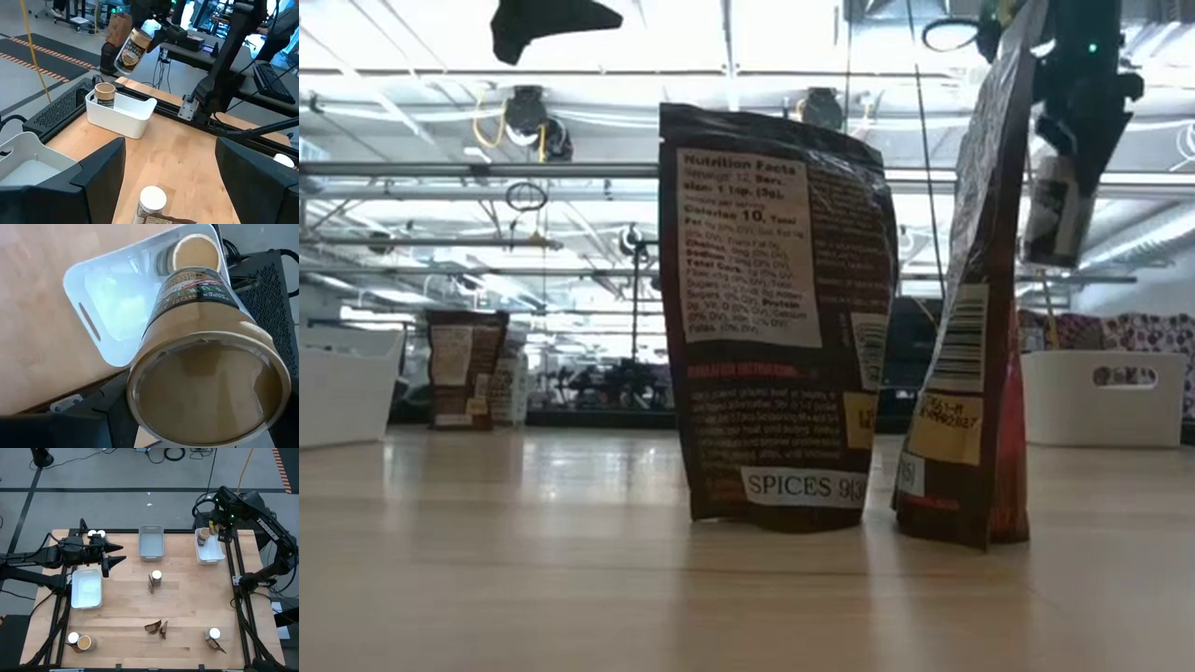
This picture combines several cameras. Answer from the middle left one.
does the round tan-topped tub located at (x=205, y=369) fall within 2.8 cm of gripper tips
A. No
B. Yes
A
